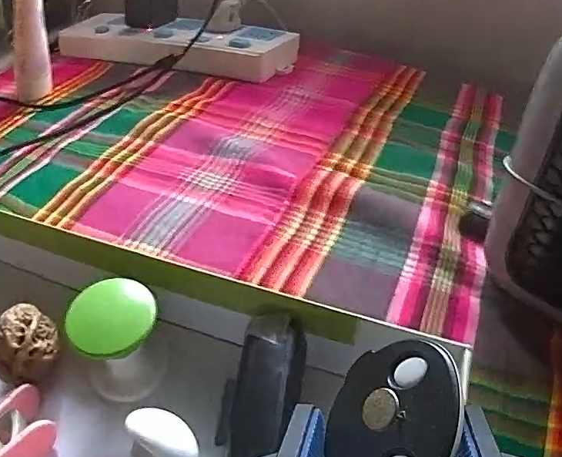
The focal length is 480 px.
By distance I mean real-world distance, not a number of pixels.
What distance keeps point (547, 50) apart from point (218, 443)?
0.462 m

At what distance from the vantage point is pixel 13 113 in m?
0.342

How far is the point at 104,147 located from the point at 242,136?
0.091 meters

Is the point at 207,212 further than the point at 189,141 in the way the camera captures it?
No

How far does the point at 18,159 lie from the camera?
28.6cm

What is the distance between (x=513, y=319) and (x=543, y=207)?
5.6 cm

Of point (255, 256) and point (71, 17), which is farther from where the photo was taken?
point (71, 17)

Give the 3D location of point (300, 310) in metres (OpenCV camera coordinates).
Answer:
(0.006, 0.027, 0.152)

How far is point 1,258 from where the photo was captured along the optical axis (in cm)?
21.1

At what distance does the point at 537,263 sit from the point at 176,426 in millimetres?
152

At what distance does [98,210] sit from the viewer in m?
0.241

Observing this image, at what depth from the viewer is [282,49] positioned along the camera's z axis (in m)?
0.386

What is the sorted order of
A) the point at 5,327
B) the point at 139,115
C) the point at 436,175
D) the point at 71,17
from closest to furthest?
the point at 5,327 < the point at 436,175 < the point at 139,115 < the point at 71,17

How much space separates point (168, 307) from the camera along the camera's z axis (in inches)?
6.85

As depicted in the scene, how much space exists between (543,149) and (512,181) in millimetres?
22

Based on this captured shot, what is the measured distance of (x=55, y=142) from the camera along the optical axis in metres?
0.302

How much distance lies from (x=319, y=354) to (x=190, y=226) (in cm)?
10.3

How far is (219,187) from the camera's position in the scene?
25.7cm

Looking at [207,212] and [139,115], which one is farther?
[139,115]

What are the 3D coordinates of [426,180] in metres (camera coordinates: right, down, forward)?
(0.087, -0.030, 0.275)

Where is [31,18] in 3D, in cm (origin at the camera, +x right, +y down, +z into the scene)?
(-20.8, -17.2, 31.8)

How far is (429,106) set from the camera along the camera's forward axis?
0.363 meters

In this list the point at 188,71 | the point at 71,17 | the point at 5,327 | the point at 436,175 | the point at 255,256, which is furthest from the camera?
the point at 71,17
